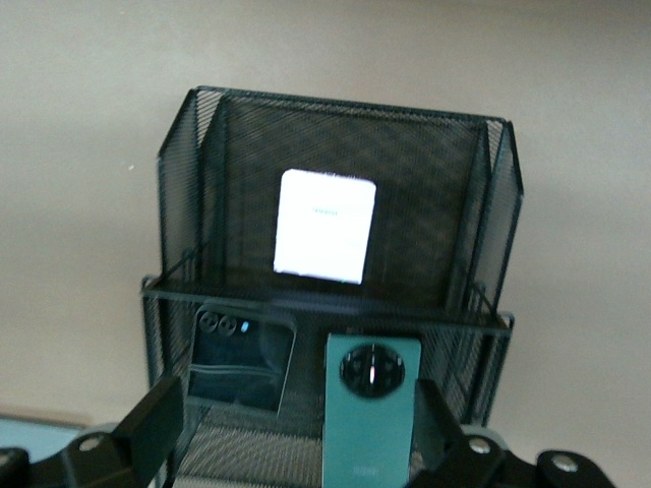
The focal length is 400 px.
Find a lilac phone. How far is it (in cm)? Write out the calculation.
Location: (323, 227)
Edges: (315, 278), (330, 174)
Size in pixels = √((330 - 315)² + (278 - 174)²) = 105 px
Physical size ≈ 10.8 cm
Distance = focal length × physical size / size in pixels = 400 × 10.8 / 105 = 41.1 cm
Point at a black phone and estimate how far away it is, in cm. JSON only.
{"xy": [242, 356], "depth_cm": 29.4}
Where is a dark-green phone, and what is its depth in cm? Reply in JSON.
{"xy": [371, 422], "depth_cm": 29.8}
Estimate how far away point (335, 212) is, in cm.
39.2
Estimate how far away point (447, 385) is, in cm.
36.2
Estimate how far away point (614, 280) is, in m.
0.397
